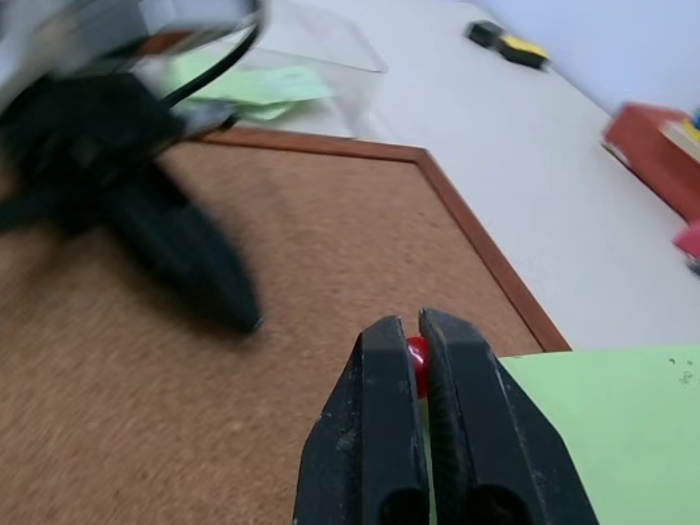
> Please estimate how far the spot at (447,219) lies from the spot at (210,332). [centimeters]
18.5
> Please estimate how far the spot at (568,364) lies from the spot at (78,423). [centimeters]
14.3
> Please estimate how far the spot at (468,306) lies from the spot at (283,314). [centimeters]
10.8
